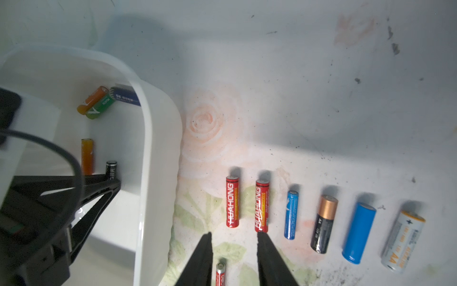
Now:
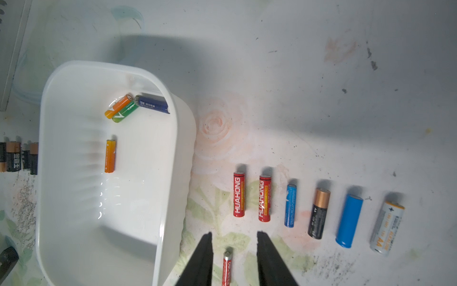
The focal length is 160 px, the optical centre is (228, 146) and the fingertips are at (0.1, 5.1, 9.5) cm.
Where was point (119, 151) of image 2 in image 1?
[96, 151]
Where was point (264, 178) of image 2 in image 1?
[261, 184]
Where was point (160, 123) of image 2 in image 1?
[139, 119]
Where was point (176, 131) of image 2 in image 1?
[151, 128]
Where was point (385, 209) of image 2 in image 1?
[401, 220]
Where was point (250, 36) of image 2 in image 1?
[245, 13]
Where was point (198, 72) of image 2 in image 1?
[183, 59]
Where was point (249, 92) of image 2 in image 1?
[243, 83]
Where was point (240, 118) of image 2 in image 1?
[233, 114]
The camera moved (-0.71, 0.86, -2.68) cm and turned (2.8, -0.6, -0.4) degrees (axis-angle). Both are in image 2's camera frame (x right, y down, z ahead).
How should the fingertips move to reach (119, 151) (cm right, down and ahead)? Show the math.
In image 1: (96, 151)
Lens distortion: small
With the camera's turn undone = (96, 151) rotated by (-2.8, 0.6, 0.4) degrees = (98, 158)
Shift in x = 98 − 119 = -21 px
Pixels from centre = 98 − 228 = -130 px
Depth = (focal length × move right − pixels from centre × move ahead) ÷ shift = (160 × (-0.71) − (-130) × (-2.68)) ÷ (-21) = (-113.6 − 348.4) ÷ (-21) = -462 ÷ (-21) = 22.0 cm
Right of the camera = (x − centre x) × depth ÷ focal length = (119 − 228) × 22.0 ÷ 160 = -15.0 cm
Down from the camera = (y − centre y) × depth ÷ focal length = (151 − 146) × 22.0 ÷ 160 = 0.7 cm
From the fingertips = (right, down, depth) − fingertips = (-15.0, 0.7, 22.0) − (0.1, 5.1, 9.5) = (-15.1, -4.4, 12.5) cm
Between the fingers? no
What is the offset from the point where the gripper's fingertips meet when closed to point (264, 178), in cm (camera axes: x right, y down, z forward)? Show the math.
In image 1: (261, 184)
Lens distortion: small
With the camera's turn undone = (261, 184) rotated by (-2.8, 0.6, 0.4) degrees = (263, 193)
Shift in y = 193 − 178 = 15 px
Pixels from centre = 193 − 146 = 47 px
Depth = (focal length × move down − pixels from centre × move ahead) ÷ shift = (160 × 0.86 − 47 × (-2.68)) ÷ 15 = (137.6 − (-125.96)) ÷ 15 = 263.56 ÷ 15 = 17.6 cm
Right of the camera ≈ 3.9 cm
Down from the camera ≈ 3.3 cm
From the fingertips = (right, down, depth) − fingertips = (3.9, 3.3, 17.6) − (0.1, 5.1, 9.5) = (3.8, -1.8, 8.1) cm
Between the fingers? no
